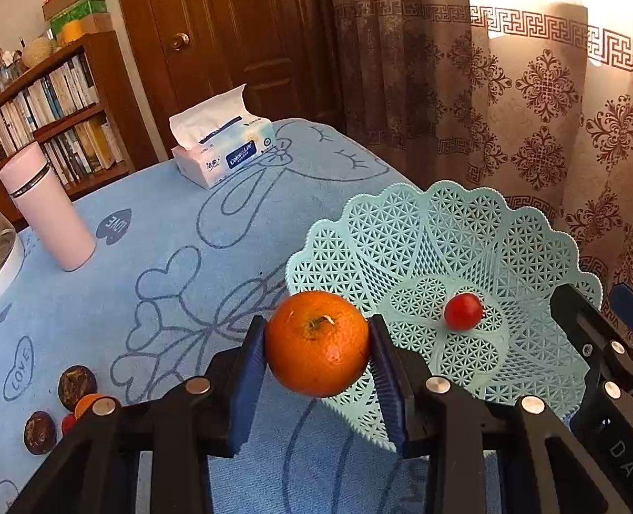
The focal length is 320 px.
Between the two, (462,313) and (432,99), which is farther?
(432,99)

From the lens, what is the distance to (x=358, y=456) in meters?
0.165

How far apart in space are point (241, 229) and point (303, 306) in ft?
0.767

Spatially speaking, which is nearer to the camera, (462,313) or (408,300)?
(462,313)

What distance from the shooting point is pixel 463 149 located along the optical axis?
829 mm

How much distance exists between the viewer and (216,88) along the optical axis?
42.97 inches

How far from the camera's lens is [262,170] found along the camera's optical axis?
0.406 m

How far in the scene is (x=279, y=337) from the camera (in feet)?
0.339

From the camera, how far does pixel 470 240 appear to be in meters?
0.251

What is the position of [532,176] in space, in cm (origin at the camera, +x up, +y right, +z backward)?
(16.5, 45.8, -55.9)

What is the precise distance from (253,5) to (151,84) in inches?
19.74

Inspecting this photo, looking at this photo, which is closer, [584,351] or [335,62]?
[584,351]

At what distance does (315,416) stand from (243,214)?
227 mm

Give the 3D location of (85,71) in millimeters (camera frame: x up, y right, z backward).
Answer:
(642, -821, -780)

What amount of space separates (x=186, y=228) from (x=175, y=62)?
1034 mm

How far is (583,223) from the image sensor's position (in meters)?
0.379

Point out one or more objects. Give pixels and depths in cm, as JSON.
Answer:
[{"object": "basket", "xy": [521, 231], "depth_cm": 22.4}, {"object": "tomato", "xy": [463, 311], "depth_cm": 19.7}]

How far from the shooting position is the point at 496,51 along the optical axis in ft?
1.384
